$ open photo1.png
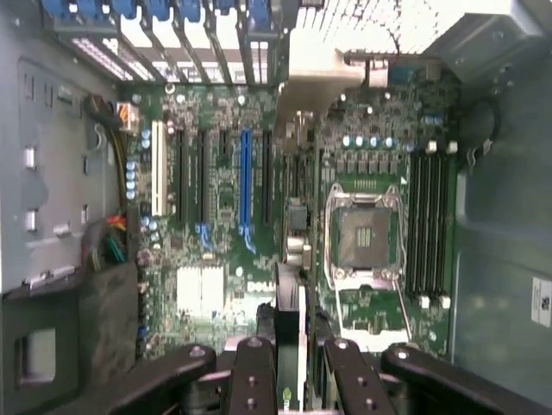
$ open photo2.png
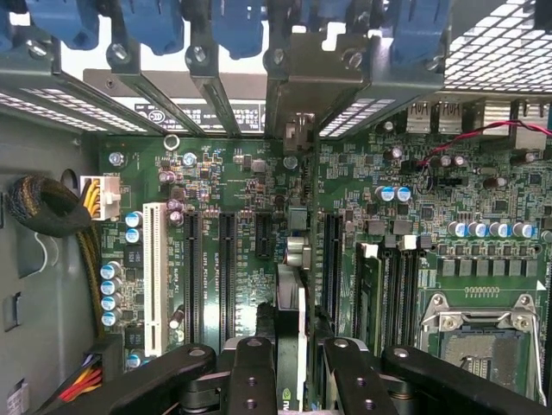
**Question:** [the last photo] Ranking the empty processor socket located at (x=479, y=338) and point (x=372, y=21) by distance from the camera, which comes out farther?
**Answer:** The empty processor socket located at (x=479, y=338) is further.

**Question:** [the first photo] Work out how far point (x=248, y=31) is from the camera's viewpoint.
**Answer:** Its depth is about 215 mm.

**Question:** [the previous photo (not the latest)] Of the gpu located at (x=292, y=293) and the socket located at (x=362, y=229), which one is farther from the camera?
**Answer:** I think the socket.

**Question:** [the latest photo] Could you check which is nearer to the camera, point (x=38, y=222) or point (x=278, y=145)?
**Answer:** The nearer one is point (x=38, y=222).

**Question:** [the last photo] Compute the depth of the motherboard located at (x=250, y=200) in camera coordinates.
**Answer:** The depth is 199 mm.

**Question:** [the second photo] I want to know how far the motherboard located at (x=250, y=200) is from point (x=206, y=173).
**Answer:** It's about 29 mm.

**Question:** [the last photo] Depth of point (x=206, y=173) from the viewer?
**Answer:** It's 197 mm away.

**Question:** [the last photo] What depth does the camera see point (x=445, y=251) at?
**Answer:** 205 mm or so.

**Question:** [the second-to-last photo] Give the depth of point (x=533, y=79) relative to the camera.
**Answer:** Its depth is about 232 mm.

